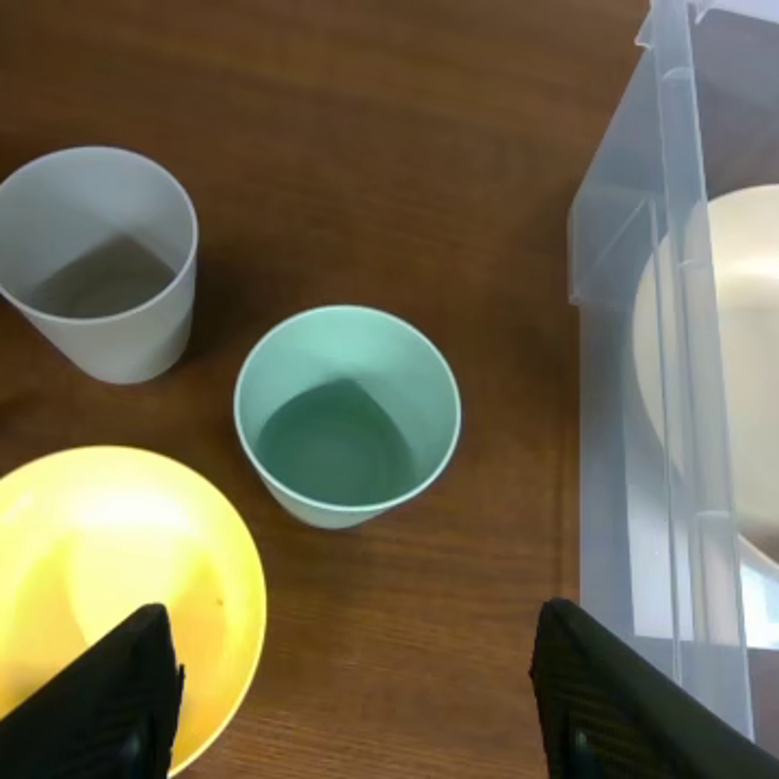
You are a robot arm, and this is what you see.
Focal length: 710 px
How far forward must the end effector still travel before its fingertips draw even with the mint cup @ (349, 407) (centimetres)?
21.8 cm
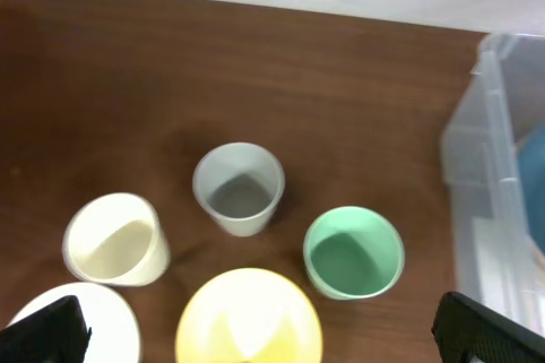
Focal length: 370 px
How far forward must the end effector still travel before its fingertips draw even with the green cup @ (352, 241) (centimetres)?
23.7 cm
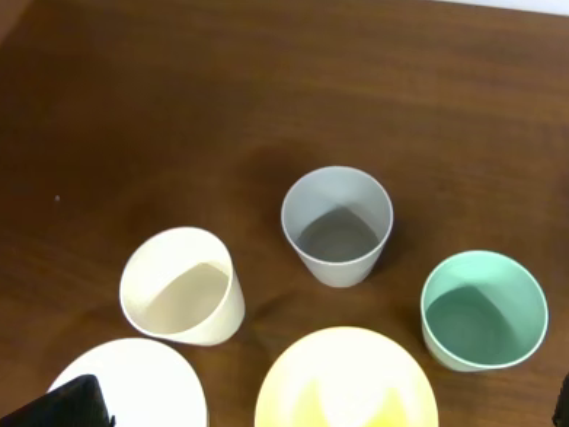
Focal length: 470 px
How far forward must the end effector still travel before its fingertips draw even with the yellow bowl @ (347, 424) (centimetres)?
18.1 cm
